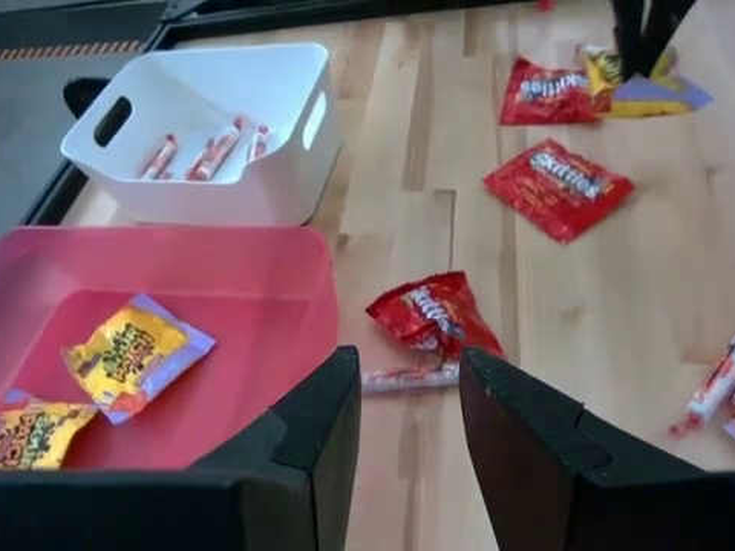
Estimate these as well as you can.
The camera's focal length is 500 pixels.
which one closer to camera, the pink basket at (101, 262) or point (120, 63)?
The pink basket at (101, 262) is nearer the lens.
point (685, 498) vs point (164, 60), which is further away
Probably point (164, 60).
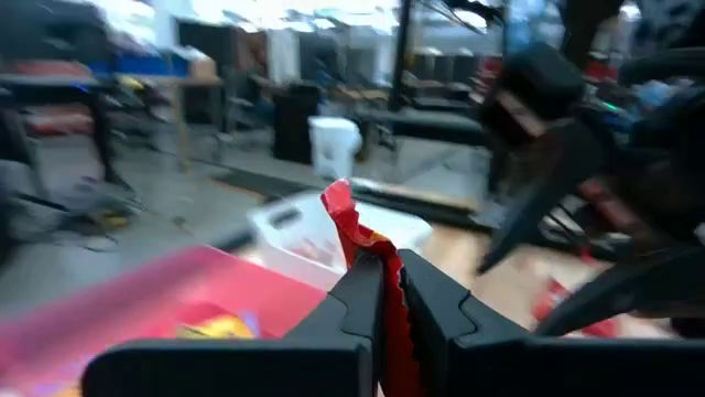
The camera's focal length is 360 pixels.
which one closer to camera, point (368, 164) or point (661, 182)?
Point (661, 182) is nearer the lens.
point (283, 242) vs point (571, 329), which is further away
Probably point (283, 242).
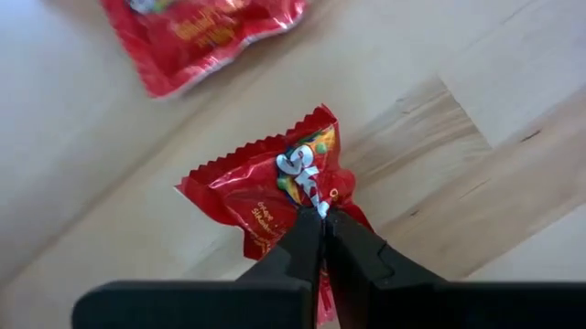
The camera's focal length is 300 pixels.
which one closer to camera, point (356, 27) or the red packet at (265, 186)?
The red packet at (265, 186) is nearer the lens.
point (337, 136) vs point (181, 120), which is further away
Probably point (181, 120).
